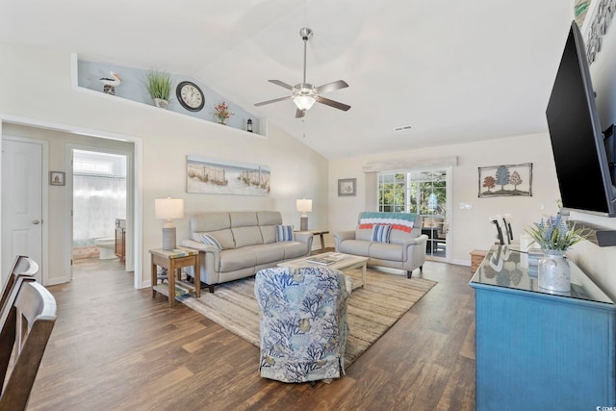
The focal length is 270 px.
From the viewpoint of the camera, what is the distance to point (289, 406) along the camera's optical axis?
156 cm

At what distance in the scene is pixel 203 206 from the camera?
445cm

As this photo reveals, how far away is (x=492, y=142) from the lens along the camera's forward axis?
15.6 ft

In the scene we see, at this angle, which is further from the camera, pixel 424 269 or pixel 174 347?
pixel 424 269

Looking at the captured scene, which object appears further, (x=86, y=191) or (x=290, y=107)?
(x=86, y=191)

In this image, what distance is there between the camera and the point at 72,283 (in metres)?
3.78

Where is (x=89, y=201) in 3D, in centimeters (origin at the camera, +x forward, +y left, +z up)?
(605, 495, 9)

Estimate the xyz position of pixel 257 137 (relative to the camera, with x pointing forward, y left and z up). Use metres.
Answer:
(5.22, 0.99, 1.33)

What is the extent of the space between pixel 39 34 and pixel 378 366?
14.4ft

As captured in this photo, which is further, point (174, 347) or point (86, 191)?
point (86, 191)

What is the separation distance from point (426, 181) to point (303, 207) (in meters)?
2.61

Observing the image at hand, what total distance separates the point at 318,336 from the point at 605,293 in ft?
4.88

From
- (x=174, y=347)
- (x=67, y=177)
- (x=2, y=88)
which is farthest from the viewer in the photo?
(x=67, y=177)

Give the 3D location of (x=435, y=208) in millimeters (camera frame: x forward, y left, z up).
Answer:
(5457, -2598, -59)

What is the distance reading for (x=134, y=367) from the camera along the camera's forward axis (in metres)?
1.92

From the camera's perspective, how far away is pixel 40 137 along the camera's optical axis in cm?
360

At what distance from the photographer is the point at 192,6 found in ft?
8.47

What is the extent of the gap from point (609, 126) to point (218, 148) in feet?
14.8

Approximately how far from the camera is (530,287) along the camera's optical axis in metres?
1.26

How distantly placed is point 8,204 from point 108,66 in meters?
2.14

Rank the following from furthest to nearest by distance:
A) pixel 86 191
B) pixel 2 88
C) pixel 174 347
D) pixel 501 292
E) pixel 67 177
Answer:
pixel 86 191 → pixel 67 177 → pixel 2 88 → pixel 174 347 → pixel 501 292

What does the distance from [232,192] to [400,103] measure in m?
3.18

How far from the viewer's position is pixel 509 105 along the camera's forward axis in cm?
376
